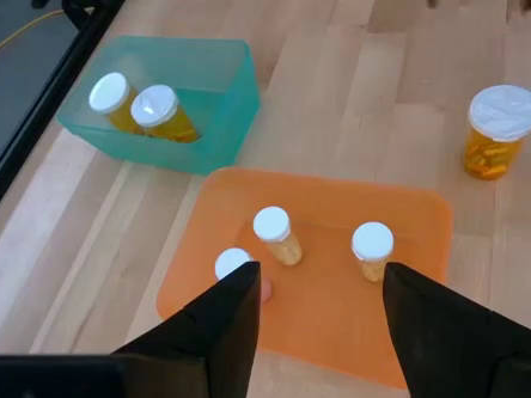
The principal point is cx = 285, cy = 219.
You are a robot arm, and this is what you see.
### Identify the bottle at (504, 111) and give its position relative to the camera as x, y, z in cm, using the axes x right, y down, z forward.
(15.7, -7.7, 27.6)

